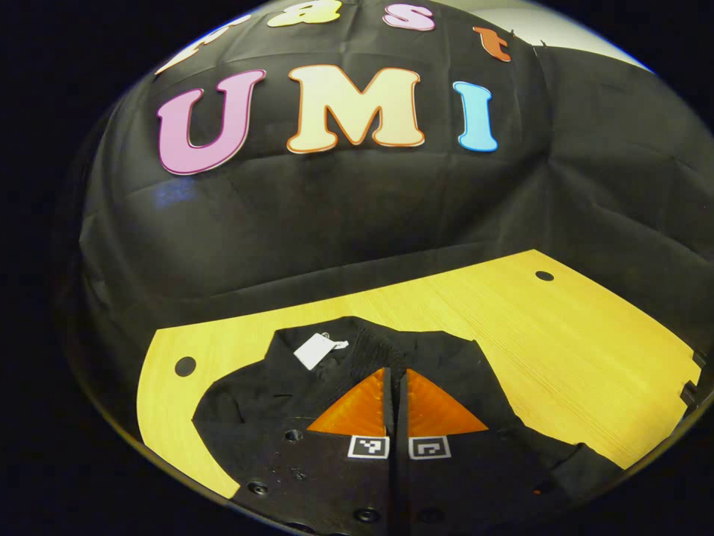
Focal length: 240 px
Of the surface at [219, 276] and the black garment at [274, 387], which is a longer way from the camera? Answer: The surface at [219, 276].
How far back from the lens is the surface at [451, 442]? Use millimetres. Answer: About 60 mm.
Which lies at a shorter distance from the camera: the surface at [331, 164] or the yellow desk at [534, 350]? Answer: The yellow desk at [534, 350].
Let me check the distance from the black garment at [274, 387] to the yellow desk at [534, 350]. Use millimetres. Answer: About 390 mm.
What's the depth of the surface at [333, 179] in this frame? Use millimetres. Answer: About 512 mm.
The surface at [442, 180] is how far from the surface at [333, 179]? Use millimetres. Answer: About 294 mm.
